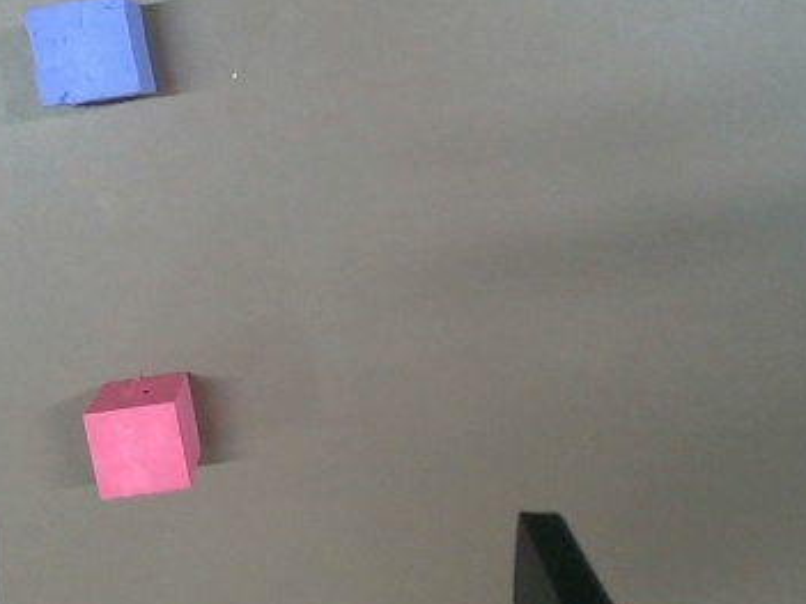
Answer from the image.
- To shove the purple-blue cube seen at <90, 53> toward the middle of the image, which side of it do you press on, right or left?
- left
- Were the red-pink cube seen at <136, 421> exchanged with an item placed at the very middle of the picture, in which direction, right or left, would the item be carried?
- left
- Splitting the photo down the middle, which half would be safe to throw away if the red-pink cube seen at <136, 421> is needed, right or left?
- right
